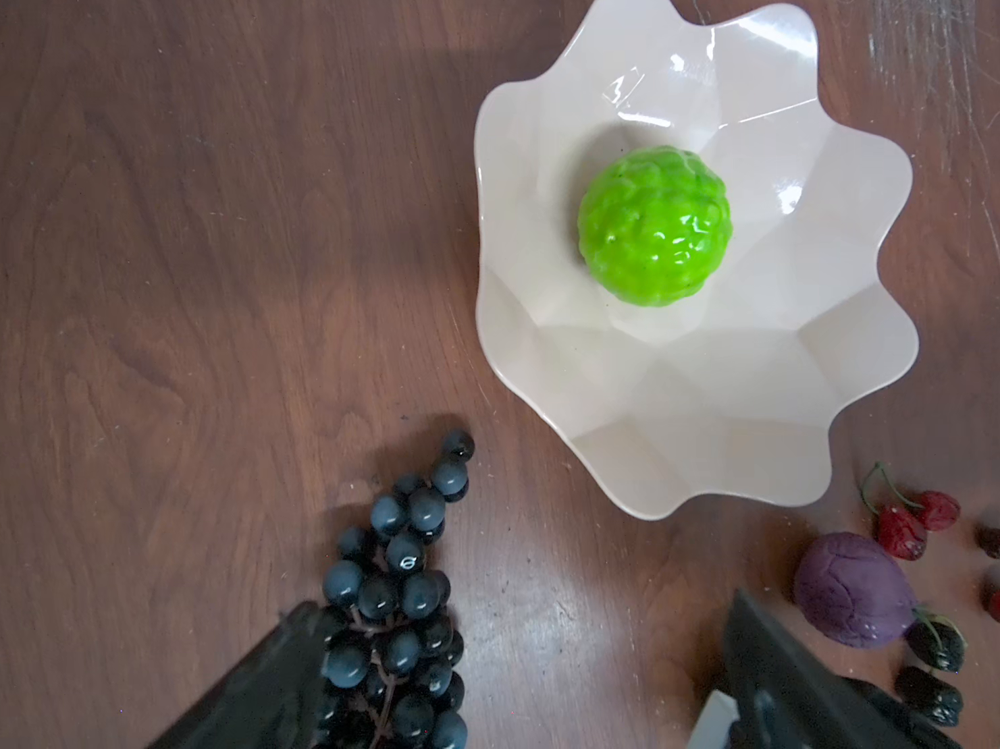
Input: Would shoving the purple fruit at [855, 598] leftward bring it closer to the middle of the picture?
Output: yes
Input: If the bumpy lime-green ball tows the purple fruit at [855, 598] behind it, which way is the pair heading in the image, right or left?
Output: left
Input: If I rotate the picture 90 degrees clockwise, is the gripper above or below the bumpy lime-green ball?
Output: above
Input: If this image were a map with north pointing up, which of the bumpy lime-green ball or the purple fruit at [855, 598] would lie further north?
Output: the bumpy lime-green ball
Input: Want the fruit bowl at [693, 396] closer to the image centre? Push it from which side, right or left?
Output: right
